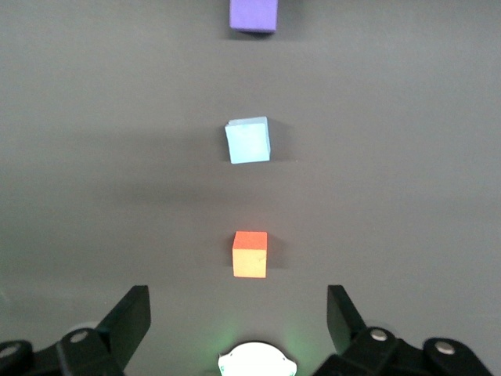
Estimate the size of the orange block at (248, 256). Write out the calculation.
Actual span ≈ 8.4 cm
Edges: (248, 276), (250, 232)
Span in the image = √((250 − 248)² + (276 − 232)²) = 44 px
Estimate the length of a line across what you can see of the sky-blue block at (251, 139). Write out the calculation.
Actual span ≈ 6.3 cm
Edges: (228, 142), (268, 138)
Span in the image = √((268 − 228)² + (142 − 138)²) = 40 px
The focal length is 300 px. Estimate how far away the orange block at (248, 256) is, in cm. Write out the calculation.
Distance = focal length × actual span ÷ span in the image = 300 × 8.4 ÷ 44 = 57.3 cm
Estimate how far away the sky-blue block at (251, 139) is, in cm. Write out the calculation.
Distance = focal length × actual span ÷ span in the image = 300 × 6.3 ÷ 40 = 47.2 cm
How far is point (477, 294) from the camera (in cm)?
62.0
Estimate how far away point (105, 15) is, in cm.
46.6
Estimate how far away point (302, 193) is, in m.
0.561
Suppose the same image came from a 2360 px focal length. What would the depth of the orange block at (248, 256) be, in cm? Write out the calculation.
Distance = focal length × actual span ÷ span in the image = 2360 × 8.4 ÷ 44 = 450.5 cm
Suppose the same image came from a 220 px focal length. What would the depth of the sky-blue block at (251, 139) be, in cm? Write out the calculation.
Distance = focal length × actual span ÷ span in the image = 220 × 6.3 ÷ 40 = 34.6 cm
